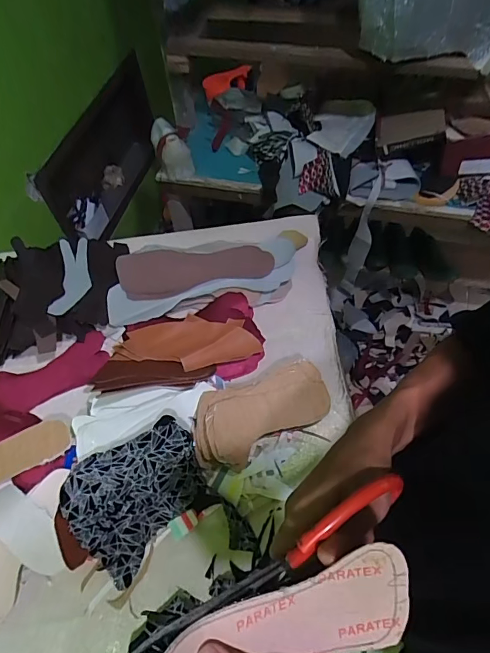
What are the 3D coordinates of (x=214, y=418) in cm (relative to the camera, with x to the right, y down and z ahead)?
(-3.9, 11.9, 55.1)

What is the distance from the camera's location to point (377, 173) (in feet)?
3.024

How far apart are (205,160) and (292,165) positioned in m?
0.221

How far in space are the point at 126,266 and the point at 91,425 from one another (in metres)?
0.256

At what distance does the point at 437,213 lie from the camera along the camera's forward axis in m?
0.947

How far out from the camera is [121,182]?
1.516m

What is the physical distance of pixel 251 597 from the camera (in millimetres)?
260

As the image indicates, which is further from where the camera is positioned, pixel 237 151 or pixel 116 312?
pixel 237 151

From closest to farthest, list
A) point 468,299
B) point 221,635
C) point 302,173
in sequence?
point 221,635
point 302,173
point 468,299

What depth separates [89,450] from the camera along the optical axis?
22.93 inches

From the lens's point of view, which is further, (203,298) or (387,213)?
(387,213)

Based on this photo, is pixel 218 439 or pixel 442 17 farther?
pixel 442 17

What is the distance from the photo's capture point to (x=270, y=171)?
1021mm

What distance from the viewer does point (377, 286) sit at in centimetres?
152.2

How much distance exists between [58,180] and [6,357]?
806 millimetres

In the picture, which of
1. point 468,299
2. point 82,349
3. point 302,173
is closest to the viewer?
point 82,349

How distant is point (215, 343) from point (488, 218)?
0.679 meters

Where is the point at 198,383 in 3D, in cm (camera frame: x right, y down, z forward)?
(-6.6, 8.0, 60.0)

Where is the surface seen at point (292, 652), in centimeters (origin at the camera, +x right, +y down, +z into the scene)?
(2.9, 19.8, 26.0)

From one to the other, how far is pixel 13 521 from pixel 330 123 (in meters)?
1.002

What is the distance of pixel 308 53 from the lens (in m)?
0.827

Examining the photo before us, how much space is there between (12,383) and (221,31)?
0.944m

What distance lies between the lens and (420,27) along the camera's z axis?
69.5cm
